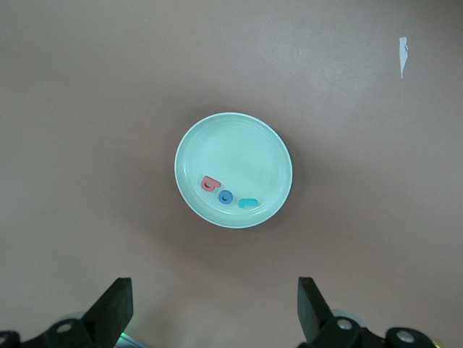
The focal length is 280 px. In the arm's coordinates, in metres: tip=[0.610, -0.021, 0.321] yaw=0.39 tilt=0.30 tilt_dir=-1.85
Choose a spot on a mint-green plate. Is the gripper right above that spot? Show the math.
Mint-green plate: pixel (230, 148)
Going straight down, the gripper lands at: (264, 153)
Gap right in the image ~ -0.057 m
Gap up in the image ~ 0.006 m
Image right, in the arm's axes = (cos(yaw), sin(yaw)) = (cos(0.39), sin(0.39)) = (0.925, 0.380)
Image up, in the arm's axes = (-sin(yaw), cos(yaw)) = (-0.380, 0.925)
Move = gap right * image right + gap up * image up = -0.057 * (0.925, 0.380) + 0.006 * (-0.380, 0.925) = (-0.055, -0.016) m
Goal = tip + move = (0.610, -0.021) + (-0.055, -0.016) = (0.555, -0.037) m
Length of the move = sqrt((-0.055)**2 + (-0.016)**2) = 0.057 m
Lined up (within 0.02 m)? 0.057 >= 0.02, so no
